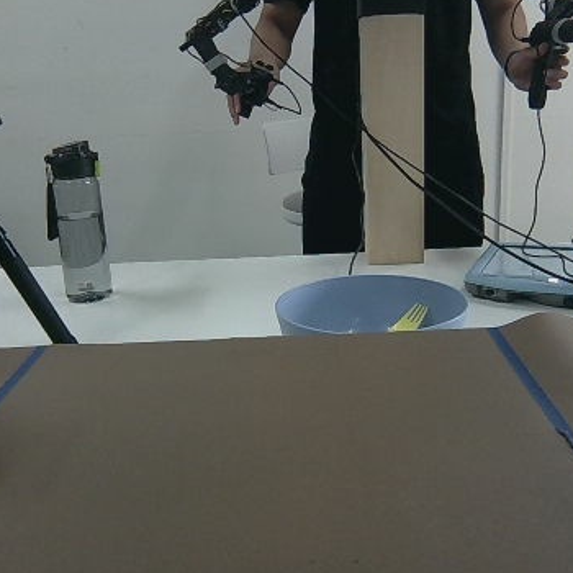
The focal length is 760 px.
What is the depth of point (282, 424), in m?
0.516
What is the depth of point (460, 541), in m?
0.387
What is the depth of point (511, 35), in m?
1.484
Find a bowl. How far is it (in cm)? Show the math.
Location: (347, 303)
Opposite edges: (275, 307), (465, 300)
Apparent span = √((465 − 275)² + (307 − 300)²) = 190 px
Real span ≈ 19.6 cm
Distance from the camera = focal length × real span / apparent span = 760 × 19.6 / 190 = 78.4 cm
